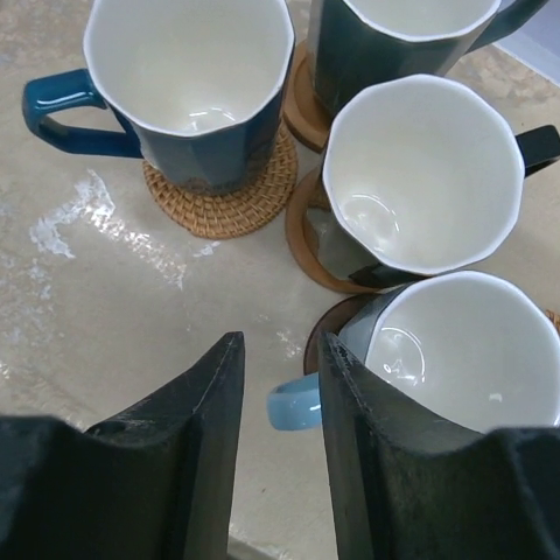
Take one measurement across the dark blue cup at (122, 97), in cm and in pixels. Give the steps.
Physical span ≈ 10.7 cm
Edge pixels: (22, 97), (281, 97)
Apparent span = 281 - 22 = 259 px
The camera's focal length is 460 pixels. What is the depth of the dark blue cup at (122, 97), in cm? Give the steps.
Depth = focal length × physical span / apparent span = 460 × 10.7 / 259 = 19.0 cm
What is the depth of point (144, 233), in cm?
29.2
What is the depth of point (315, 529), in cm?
27.9
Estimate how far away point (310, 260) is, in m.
0.291
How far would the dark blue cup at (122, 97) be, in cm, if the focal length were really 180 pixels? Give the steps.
Depth = focal length × physical span / apparent span = 180 × 10.7 / 259 = 7.4 cm
